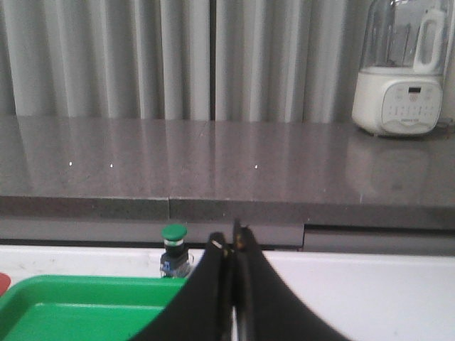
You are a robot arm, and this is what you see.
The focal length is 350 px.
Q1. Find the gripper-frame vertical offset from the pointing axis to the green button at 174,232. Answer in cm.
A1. down: 19.9

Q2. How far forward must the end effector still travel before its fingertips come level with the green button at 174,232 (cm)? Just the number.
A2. 33.6

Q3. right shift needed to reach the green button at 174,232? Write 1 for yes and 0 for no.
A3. 0

